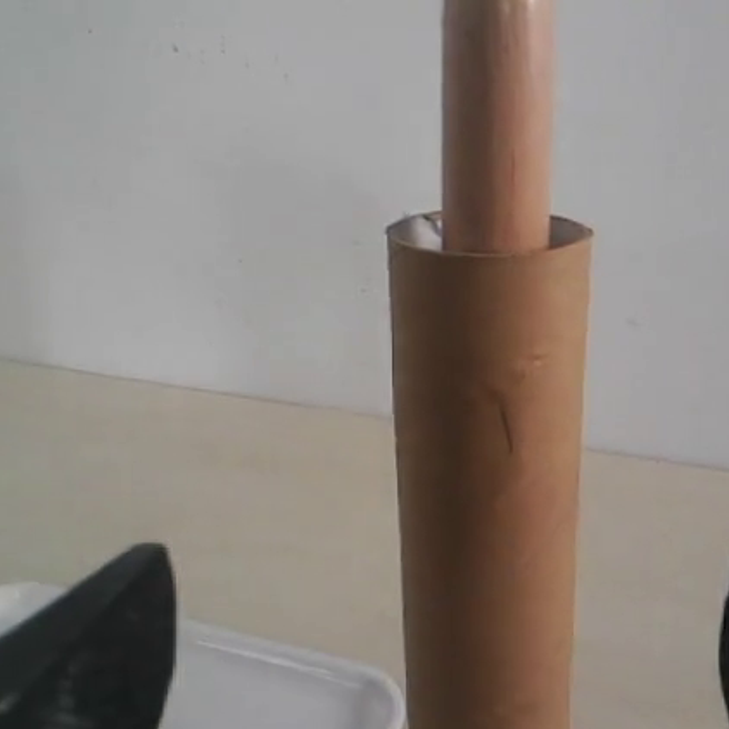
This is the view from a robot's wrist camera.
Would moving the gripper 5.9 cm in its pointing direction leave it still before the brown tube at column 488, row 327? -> yes
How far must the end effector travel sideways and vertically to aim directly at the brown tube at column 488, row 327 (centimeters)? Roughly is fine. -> right by 1, up by 2
